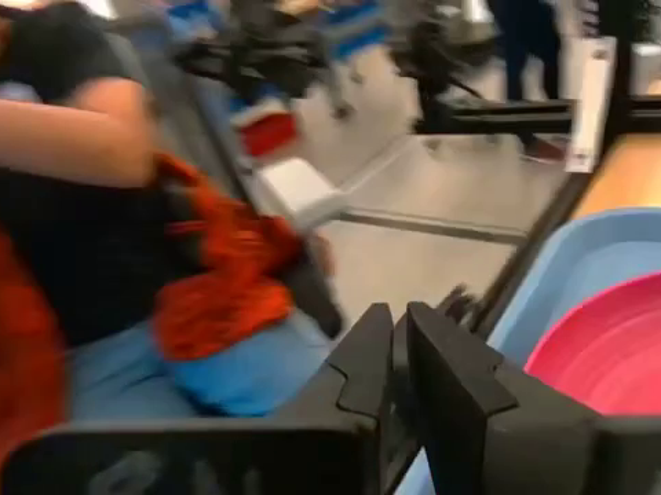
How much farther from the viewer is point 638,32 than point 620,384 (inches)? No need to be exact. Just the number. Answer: 5
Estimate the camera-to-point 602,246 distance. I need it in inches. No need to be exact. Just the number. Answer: 12
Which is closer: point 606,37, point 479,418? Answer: point 479,418
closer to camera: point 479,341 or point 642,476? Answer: point 642,476
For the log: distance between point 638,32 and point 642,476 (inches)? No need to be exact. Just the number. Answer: 17
